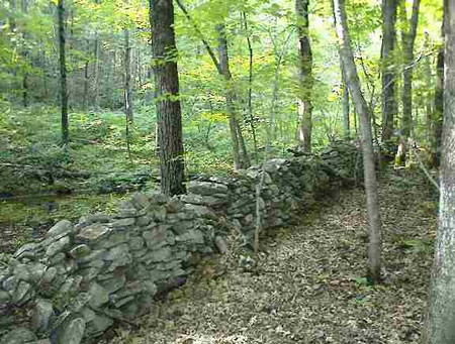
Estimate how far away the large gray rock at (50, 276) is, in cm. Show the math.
Edge pixels: (55, 267), (43, 283)
Actual size ≈ 17.2 cm
Apparent size = √((55 - 43)² + (283 - 267)²) = 20 px
Focal length ≈ 410 px
Depth = focal length · actual size / apparent size = 410 · 17.2 / 20 = 352.6 cm
